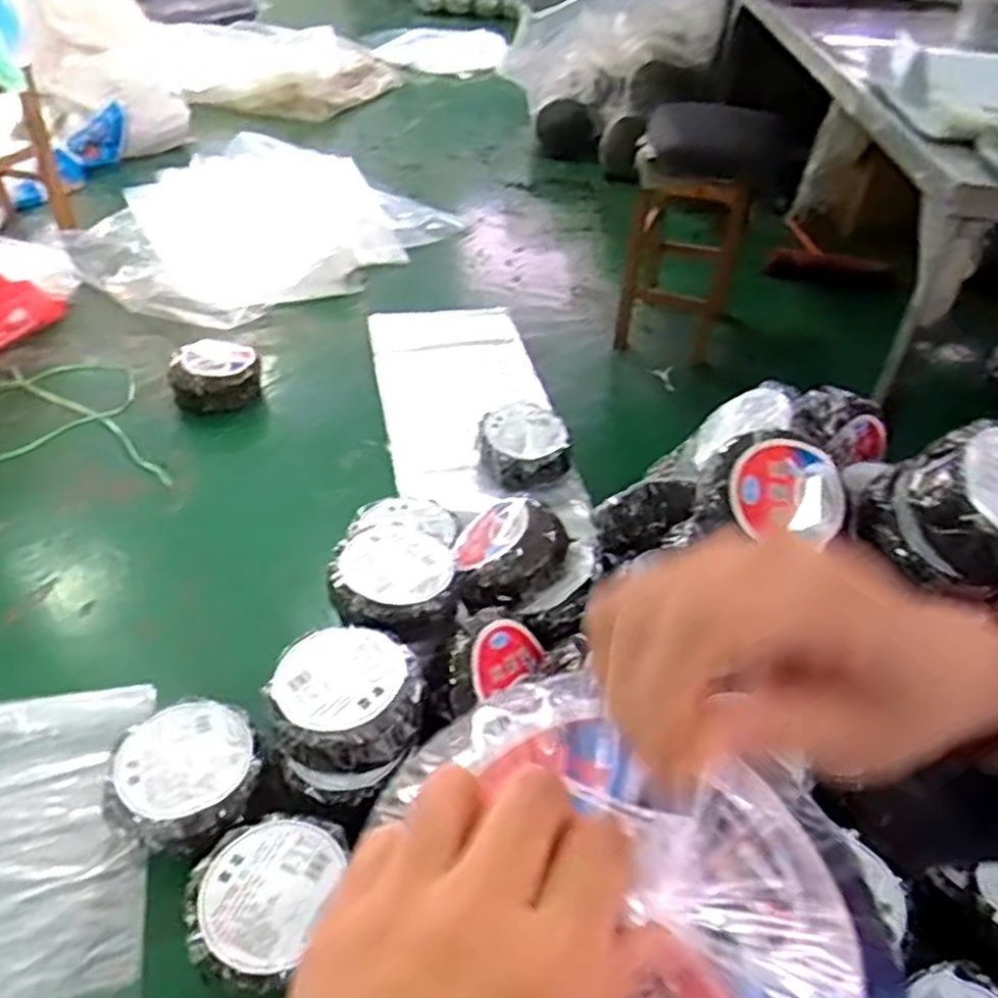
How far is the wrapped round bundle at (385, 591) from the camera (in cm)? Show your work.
Opposite edges: (327, 584), (456, 584)
Physical span ~ 18.0 cm
Span in the image = 456 - 327 = 129 px
Focal length ~ 780 px
Distance = focal length * physical span / span in the image = 780 * 18.0 / 129 = 108.8 cm
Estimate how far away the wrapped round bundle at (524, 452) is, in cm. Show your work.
Opposite edges: (477, 447), (571, 447)
Physical span ~ 18.2 cm
Span in the image = 571 - 477 = 94 px
Distance = focal length * physical span / span in the image = 780 * 18.2 / 94 = 151.0 cm
